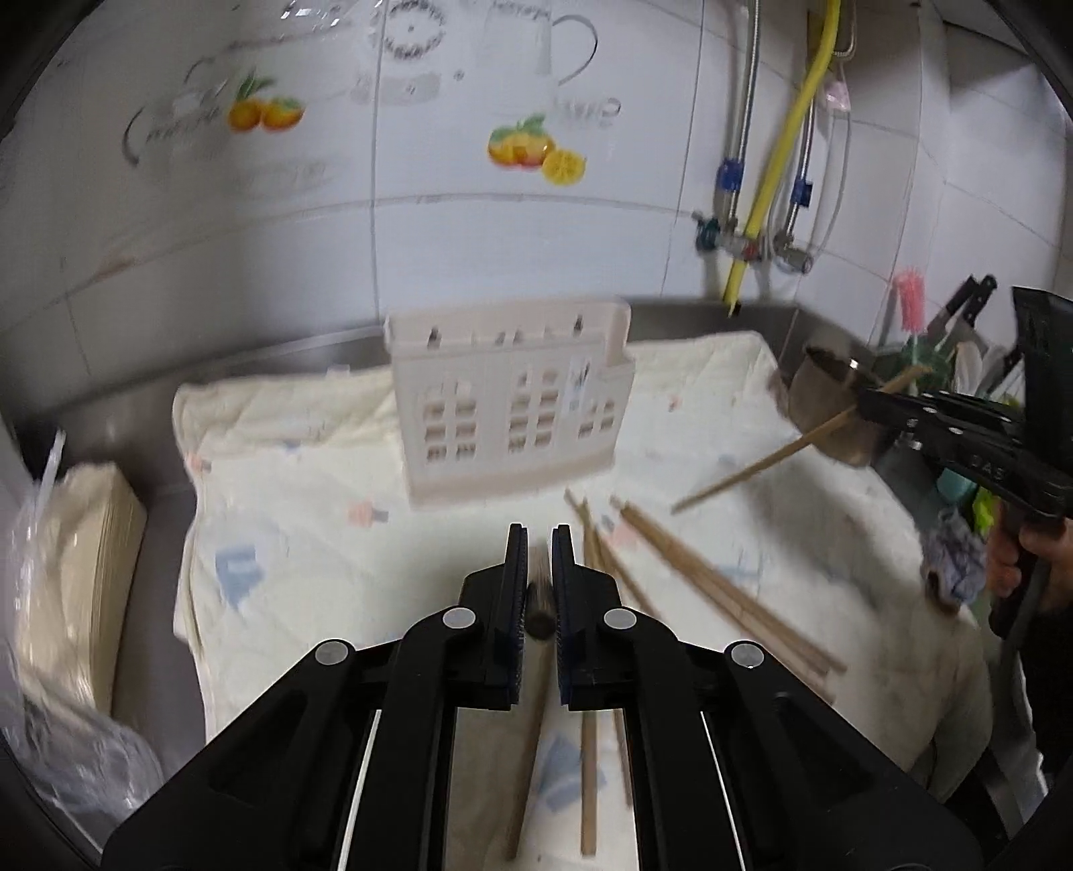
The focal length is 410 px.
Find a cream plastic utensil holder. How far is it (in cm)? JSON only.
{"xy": [509, 409], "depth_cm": 29.2}
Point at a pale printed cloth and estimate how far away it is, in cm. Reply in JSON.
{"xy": [302, 536], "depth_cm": 27.7}
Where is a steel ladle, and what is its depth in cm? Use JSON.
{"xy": [832, 401], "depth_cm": 39.5}
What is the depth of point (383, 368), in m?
0.339
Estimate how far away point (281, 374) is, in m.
0.303
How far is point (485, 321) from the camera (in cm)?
31.1
